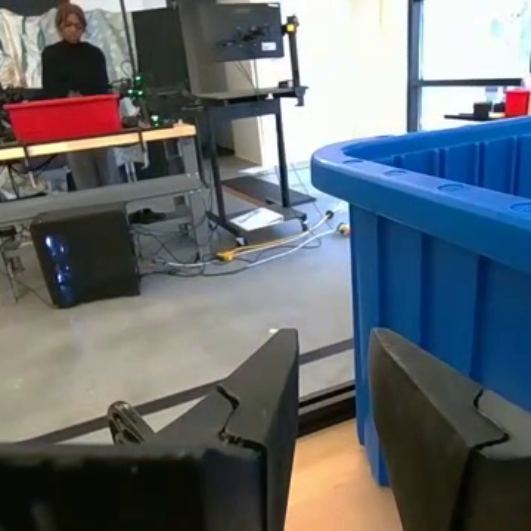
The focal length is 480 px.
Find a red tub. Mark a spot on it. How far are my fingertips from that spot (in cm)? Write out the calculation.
Where the fingertips would meet: pixel (333, 354), depth ≈ 11.0 cm
Red tub: pixel (61, 114), depth ≈ 239.9 cm
Forward = object depth - fingertip depth = 239.9 - 11.0 = 228.9 cm
Right of the fingertips ≈ -116.3 cm
Down from the fingertips ≈ -81.0 cm
Straight-line distance = √(forward² + right² + down²) = √(228.9² + (-116.3)² + (-81.0)²) = 269.2 cm
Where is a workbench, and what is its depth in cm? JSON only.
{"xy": [78, 145], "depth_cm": 239.4}
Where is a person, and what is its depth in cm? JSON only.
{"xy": [77, 43], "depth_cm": 283.8}
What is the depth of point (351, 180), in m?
0.208
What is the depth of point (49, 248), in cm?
240.1
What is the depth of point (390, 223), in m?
0.213
